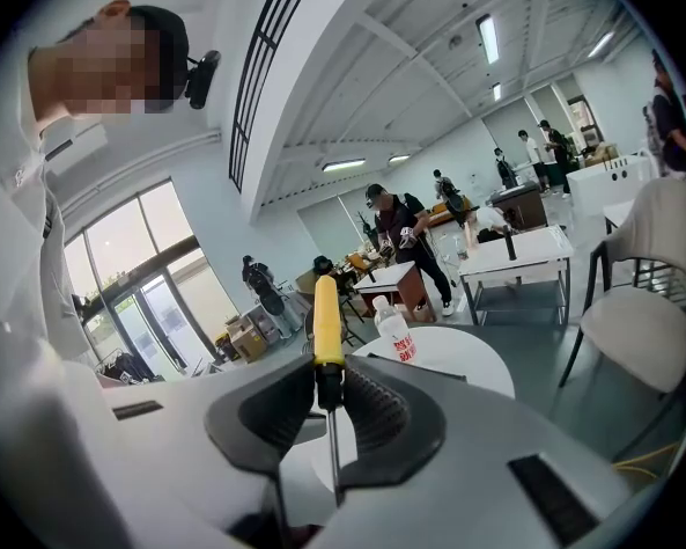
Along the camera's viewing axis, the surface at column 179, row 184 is 107 in out.
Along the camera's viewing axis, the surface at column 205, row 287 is 128 in out.
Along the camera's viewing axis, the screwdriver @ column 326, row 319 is 4 in out.
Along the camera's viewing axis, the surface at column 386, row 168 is 206 in out.
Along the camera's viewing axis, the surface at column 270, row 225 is 155 in out.
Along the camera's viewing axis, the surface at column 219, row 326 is 129 in out.
